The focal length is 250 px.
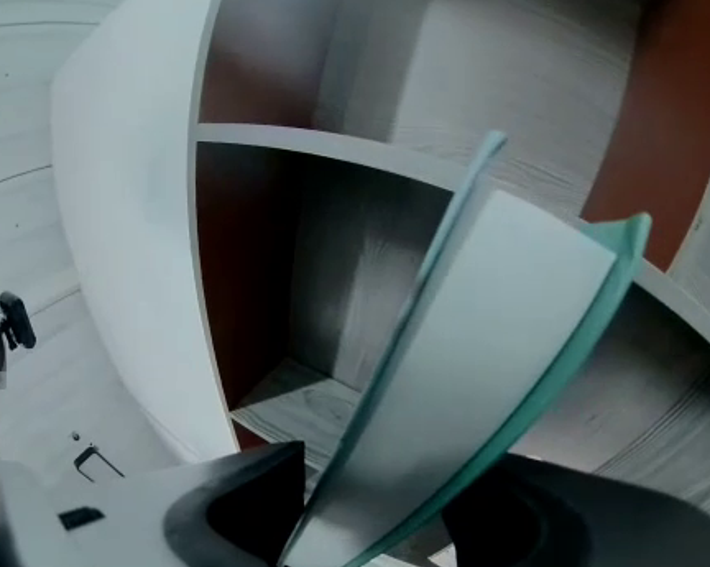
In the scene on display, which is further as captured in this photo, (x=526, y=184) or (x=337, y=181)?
(x=337, y=181)

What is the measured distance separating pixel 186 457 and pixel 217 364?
2.08 m

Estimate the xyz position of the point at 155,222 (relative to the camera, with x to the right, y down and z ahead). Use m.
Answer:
(-0.391, -0.132, 0.424)

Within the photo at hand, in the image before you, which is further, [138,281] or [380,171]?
[138,281]

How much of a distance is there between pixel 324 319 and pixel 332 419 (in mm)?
138

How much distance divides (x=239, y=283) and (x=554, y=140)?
312 mm

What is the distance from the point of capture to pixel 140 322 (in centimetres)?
67.0

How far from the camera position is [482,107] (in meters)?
0.18

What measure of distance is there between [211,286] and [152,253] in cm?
41.7

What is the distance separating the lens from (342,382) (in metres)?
0.36

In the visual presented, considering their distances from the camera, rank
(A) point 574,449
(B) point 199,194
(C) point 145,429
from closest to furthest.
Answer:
(B) point 199,194
(A) point 574,449
(C) point 145,429

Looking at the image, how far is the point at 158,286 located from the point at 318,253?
1.525ft

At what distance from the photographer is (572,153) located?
158 mm

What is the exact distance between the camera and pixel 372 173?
0.784ft

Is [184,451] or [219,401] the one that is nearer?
[219,401]

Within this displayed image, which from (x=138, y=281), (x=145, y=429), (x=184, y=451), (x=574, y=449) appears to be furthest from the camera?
(x=145, y=429)

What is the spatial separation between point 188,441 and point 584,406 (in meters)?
1.69

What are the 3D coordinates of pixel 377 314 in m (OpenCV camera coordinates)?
(0.026, 0.037, 0.291)

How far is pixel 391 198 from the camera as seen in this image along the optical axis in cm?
23.9

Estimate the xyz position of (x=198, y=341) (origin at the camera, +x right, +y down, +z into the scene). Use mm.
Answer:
(-360, 121, 508)

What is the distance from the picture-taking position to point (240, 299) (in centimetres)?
24.9

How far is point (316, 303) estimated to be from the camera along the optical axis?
32.4 cm

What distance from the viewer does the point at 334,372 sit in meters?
0.36
